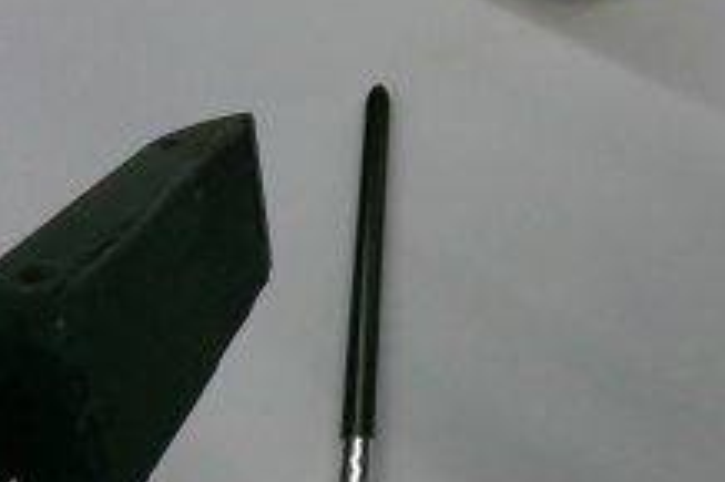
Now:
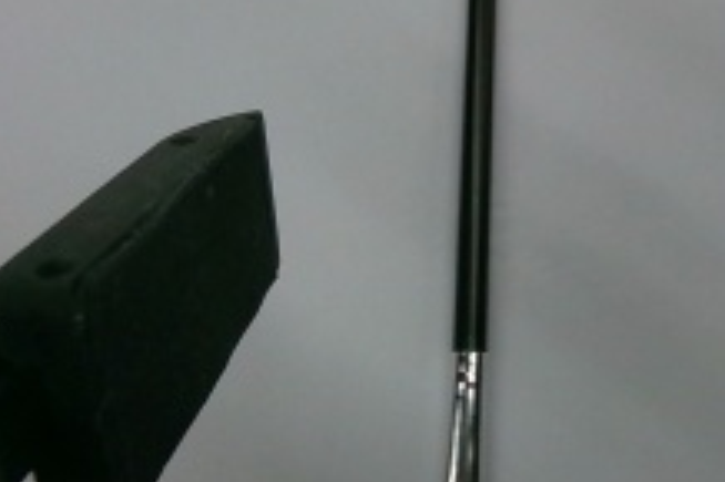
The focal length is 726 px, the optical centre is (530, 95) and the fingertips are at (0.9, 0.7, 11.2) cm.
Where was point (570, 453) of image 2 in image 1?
out of view
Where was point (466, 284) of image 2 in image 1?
[354, 374]
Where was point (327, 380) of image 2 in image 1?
out of view
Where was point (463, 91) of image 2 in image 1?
[356, 212]
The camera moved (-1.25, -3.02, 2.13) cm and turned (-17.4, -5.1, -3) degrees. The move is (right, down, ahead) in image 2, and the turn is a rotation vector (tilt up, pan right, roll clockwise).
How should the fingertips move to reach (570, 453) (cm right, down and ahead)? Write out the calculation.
In image 1: out of view, so can't triangulate
Estimated depth ≈ 14.6 cm
Right of the camera = (x − centre x) × depth ÷ focal length = (570 − 530) × 14.6 ÷ 726 = 0.8 cm
Down from the camera = (y − centre y) × depth ÷ focal length = (453 − 95) × 14.6 ÷ 726 = 7.2 cm
From the fingertips = (right, down, depth) − fingertips = (0.8, 7.2, 14.6) − (0.9, 0.7, 11.2) = (-0.1, 6.5, 3.4) cm
Would the fingertips close on that exact spot? no
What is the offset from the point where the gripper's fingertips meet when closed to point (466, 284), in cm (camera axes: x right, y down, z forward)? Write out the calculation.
In image 1: (354, 374)
Lens distortion: small
With the camera's turn undone = (354, 374) rotated by (17.4, 5.1, 3) degrees = (423, 131)
Shift in y = 131 − 284 = -153 px
Pixels from centre = 131 − 95 = 36 px
Depth = (focal length × move down − pixels from centre × move ahead) ÷ shift = (726 × (-3.02) − 36 × 2.13) ÷ (-153) = (-2192.52 − 76.68) ÷ (-153) = -2269.2 ÷ (-153) = 14.8 cm
Right of the camera = (x − centre x) × depth ÷ focal length = (466 − 530) × 14.8 ÷ 726 = -1.3 cm
Down from the camera = (y − centre y) × depth ÷ focal length = (284 − 95) × 14.8 ÷ 726 = 3.9 cm
From the fingertips = (right, down, depth) − fingertips = (-1.3, 3.9, 14.8) − (0.9, 0.7, 11.2) = (-2.2, 3.2, 3.6) cm
Would the fingertips close on that exact spot? no
